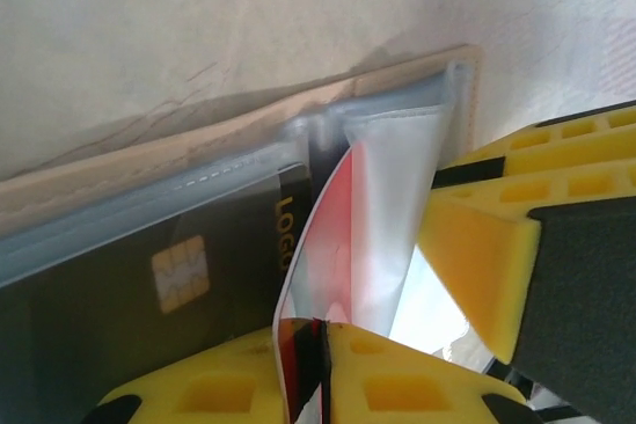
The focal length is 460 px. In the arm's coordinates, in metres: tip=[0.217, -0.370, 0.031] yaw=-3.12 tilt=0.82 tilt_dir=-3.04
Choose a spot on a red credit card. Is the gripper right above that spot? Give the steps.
Red credit card: pixel (330, 243)
Where the gripper would land: (273, 322)
Offset right in the image ≈ 0.012 m
Offset up in the image ≈ 0.017 m
Image right, in the arm's axes = (cos(yaw), sin(yaw)) = (cos(-3.12), sin(-3.12)) = (-1.000, -0.022)
Image up, in the arm's axes = (-sin(yaw), cos(yaw)) = (0.022, -1.000)
Move = offset right × image right + offset up × image up = 0.012 × (-1.000, -0.022) + 0.017 × (0.022, -1.000) = (-0.012, -0.017) m
Goal = tip + move = (0.217, -0.370) + (-0.012, -0.017) = (0.205, -0.387) m
Distance to move = √((-0.012)² + (-0.017)²) = 0.021 m
Lined up (within 0.02 m)? 0.021 ≥ 0.02, so no
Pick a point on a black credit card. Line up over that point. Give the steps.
Black credit card: pixel (151, 295)
Where the gripper would land: (273, 322)
Offset right in the image ≈ -0.026 m
Offset up in the image ≈ 0.022 m
Image right, in the arm's axes = (cos(yaw), sin(yaw)) = (cos(-3.12), sin(-3.12)) = (-1.000, -0.022)
Image up, in the arm's axes = (-sin(yaw), cos(yaw)) = (0.022, -1.000)
Move = offset right × image right + offset up × image up = -0.026 × (-1.000, -0.022) + 0.022 × (0.022, -1.000) = (0.026, -0.021) m
Goal = tip + move = (0.217, -0.370) + (0.026, -0.021) = (0.243, -0.391) m
Distance to move = √(0.026² + (-0.021)²) = 0.033 m
Lined up to begin with (within 0.02 m)? 0.033 ≥ 0.02, so no
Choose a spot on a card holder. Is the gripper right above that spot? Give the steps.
Card holder: pixel (225, 141)
Where the gripper would land: (273, 322)
Offset right in the image ≈ -0.007 m
Offset up in the image ≈ 0.043 m
Image right, in the arm's axes = (cos(yaw), sin(yaw)) = (cos(-3.12), sin(-3.12)) = (-1.000, -0.022)
Image up, in the arm's axes = (-sin(yaw), cos(yaw)) = (0.022, -1.000)
Move = offset right × image right + offset up × image up = -0.007 × (-1.000, -0.022) + 0.043 × (0.022, -1.000) = (0.008, -0.043) m
Goal = tip + move = (0.217, -0.370) + (0.008, -0.043) = (0.225, -0.413) m
Distance to move = √(0.008² + (-0.043)²) = 0.044 m
Lined up (within 0.02 m)? 0.044 ≥ 0.02, so no
